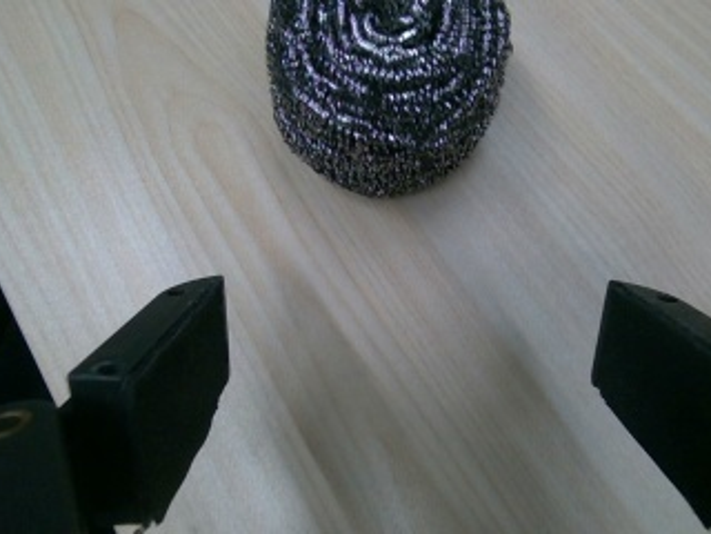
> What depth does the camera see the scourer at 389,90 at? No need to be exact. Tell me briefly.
Somewhere near 10 cm.
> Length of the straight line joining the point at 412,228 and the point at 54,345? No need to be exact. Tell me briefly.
They're about 10 cm apart.
